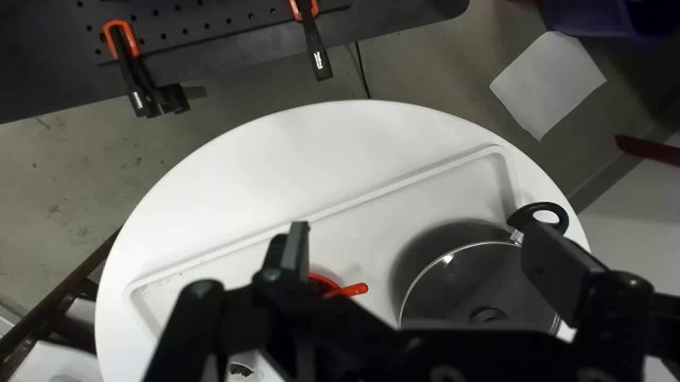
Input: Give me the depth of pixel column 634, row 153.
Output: about 1.45 m
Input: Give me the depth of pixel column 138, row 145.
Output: about 1.39 m
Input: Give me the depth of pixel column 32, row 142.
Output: about 1.35 m
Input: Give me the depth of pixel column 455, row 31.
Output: about 1.32 m
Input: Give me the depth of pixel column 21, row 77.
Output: about 0.46 m
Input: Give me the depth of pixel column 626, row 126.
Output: about 1.47 m
